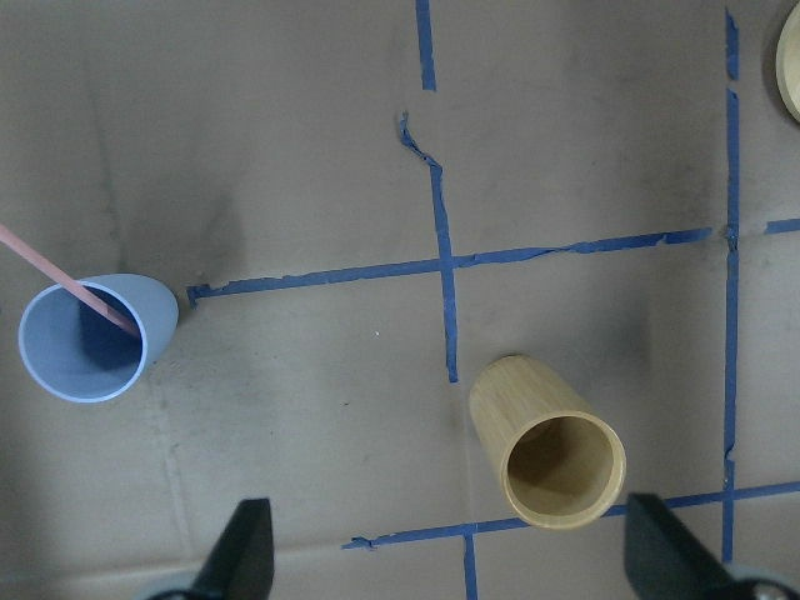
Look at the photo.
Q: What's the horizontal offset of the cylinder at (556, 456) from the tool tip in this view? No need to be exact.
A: right: 106 mm
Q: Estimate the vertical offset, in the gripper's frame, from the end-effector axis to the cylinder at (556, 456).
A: down: 89 mm
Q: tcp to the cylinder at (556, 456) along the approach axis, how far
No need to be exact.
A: about 279 mm
